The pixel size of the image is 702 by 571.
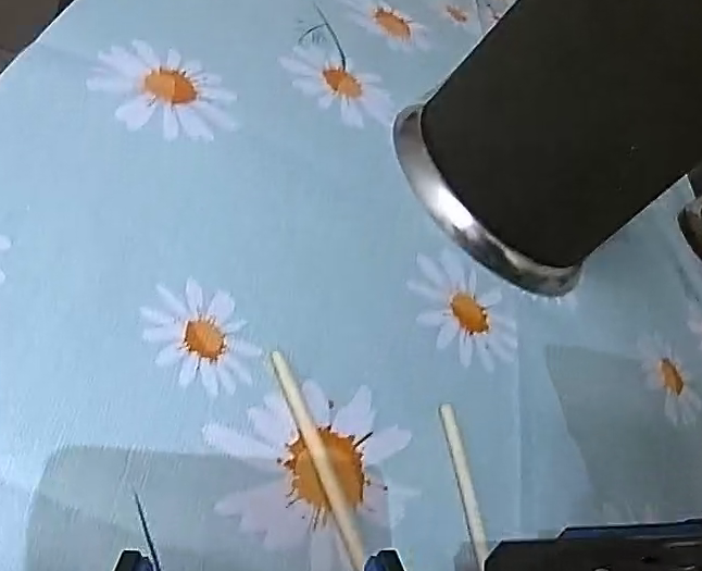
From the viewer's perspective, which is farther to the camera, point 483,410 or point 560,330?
point 560,330

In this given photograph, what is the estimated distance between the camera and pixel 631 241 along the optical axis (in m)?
0.412

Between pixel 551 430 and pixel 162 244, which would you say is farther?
pixel 551 430

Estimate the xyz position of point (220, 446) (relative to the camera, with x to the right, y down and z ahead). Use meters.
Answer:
(-0.036, 0.044, 0.177)

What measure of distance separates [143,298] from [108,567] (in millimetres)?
81

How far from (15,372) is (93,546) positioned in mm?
50

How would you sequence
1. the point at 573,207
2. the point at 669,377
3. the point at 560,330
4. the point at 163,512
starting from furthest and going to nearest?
the point at 669,377 → the point at 560,330 → the point at 573,207 → the point at 163,512

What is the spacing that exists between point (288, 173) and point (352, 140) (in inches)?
1.94

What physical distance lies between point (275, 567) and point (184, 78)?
19.4cm

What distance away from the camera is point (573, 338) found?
0.998 feet

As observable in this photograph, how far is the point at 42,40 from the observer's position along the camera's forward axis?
0.236m

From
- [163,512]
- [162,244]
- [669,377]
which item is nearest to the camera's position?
[163,512]

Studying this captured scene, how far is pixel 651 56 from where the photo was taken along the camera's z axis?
22.4 centimetres

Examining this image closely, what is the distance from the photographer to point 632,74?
232mm

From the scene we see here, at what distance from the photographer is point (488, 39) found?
0.286 meters

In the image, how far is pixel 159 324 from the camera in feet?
0.621

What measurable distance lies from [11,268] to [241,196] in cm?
9.0

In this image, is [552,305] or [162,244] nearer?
[162,244]

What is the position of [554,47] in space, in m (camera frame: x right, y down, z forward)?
(0.082, -0.097, 0.249)

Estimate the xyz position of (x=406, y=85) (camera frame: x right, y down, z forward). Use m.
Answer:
(0.032, -0.111, 0.360)

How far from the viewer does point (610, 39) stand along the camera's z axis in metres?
0.231

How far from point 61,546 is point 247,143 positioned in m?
0.170

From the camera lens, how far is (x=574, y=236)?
29.5 centimetres
